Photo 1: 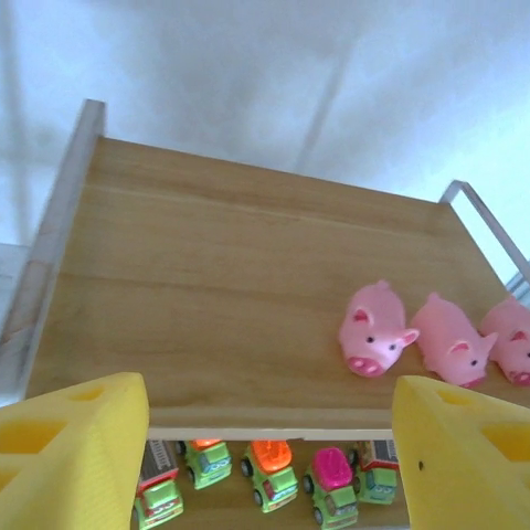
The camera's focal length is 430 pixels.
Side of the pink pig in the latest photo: right.
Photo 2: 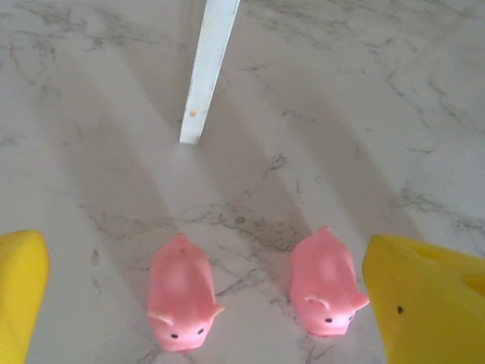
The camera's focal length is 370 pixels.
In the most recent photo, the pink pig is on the right.
